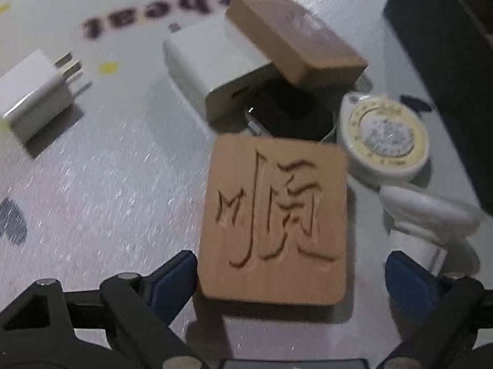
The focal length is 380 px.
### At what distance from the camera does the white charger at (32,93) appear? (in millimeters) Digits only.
158

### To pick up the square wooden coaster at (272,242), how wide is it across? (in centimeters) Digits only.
6

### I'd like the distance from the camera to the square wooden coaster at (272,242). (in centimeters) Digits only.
15

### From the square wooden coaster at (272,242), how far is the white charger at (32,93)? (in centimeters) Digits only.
14

